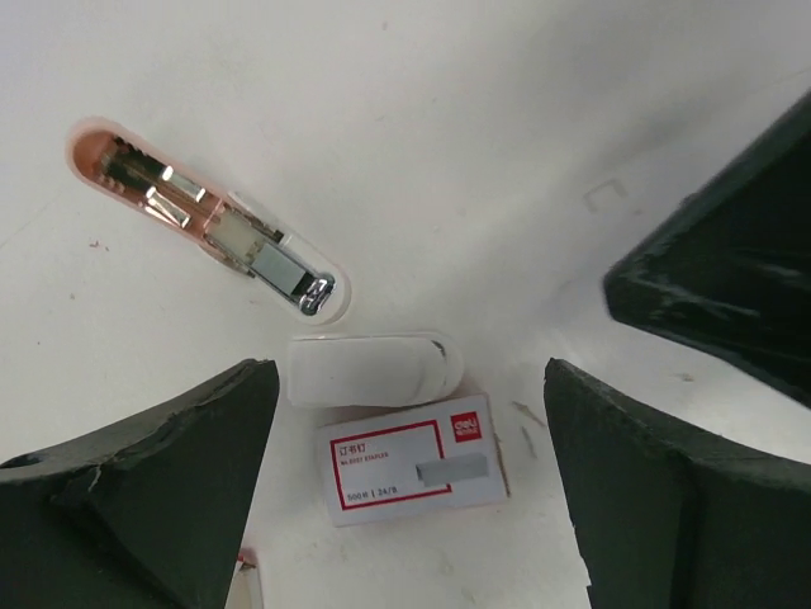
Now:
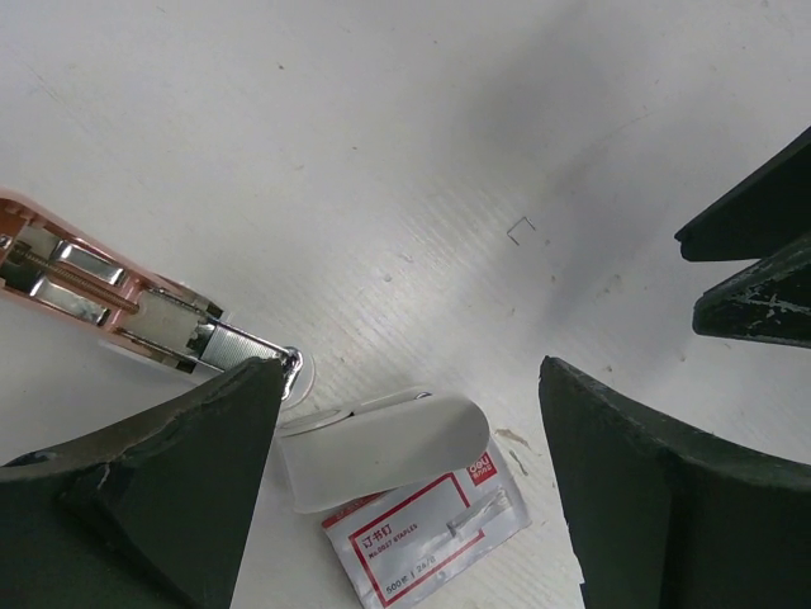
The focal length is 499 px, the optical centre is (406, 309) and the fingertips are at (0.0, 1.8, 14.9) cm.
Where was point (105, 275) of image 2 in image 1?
[195, 194]
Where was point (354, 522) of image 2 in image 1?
[338, 431]
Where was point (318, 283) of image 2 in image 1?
[374, 224]
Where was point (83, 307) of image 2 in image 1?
[174, 214]
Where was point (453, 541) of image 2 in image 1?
[418, 482]
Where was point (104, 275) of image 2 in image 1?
[194, 194]
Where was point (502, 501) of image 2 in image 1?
[480, 467]
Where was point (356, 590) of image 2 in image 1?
[323, 484]
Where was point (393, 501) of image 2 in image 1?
[374, 426]
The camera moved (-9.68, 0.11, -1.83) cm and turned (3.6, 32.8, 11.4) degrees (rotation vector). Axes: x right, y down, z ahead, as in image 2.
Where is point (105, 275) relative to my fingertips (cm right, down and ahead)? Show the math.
Match in image 1: (195, 194)
Lens distortion: small
With the camera's turn undone = (195, 194) rotated by (-3.6, -32.8, -11.4) degrees = (-352, 277)
Parallax in x = -352 − 105 = -457 px
Pixels from centre = -352 − 406 = -758 px
Depth = (focal length × move right − pixels from centre × move ahead) / parallax = (499 × (-9.68) − (-758) × (-1.83)) / (-457) = (-4830.32 − 1387.14) / (-457) = -6217.46 / (-457) = 13.6 cm
Right of the camera = (x − centre x) × depth / focal length = (105 − 406) × 13.6 / 499 = -8.2 cm
Down from the camera = (y − centre y) × depth / focal length = (275 − 309) × 13.6 / 499 = -0.9 cm
From the fingertips = (right, down, depth) − fingertips = (-8.2, -0.9, 13.6) − (0.0, 1.8, 14.9) = (-8.2, -2.7, -1.3) cm
Would the fingertips close on that exact spot? no
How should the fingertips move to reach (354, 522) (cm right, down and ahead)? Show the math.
Match in image 1: (338, 431)
Lens distortion: small
With the camera's turn undone = (338, 431) rotated by (-3.6, -32.8, -11.4) degrees = (18, 555)
Parallax in x = 18 − 354 = -336 px
Pixels from centre = 18 − 406 = -388 px
Depth = (focal length × move right − pixels from centre × move ahead) / parallax = (499 × (-9.68) − (-388) × (-1.83)) / (-336) = (-4830.32 − 710.04) / (-336) = -5540.36 / (-336) = 16.5 cm
Right of the camera = (x − centre x) × depth / focal length = (354 − 406) × 16.5 / 499 = -1.7 cm
Down from the camera = (y − centre y) × depth / focal length = (522 − 309) × 16.5 / 499 = 7.0 cm
From the fingertips = (right, down, depth) − fingertips = (-1.7, 7.0, 16.5) − (0.0, 1.8, 14.9) = (-1.7, 5.2, 1.6) cm
Would the fingertips close on that exact spot? no
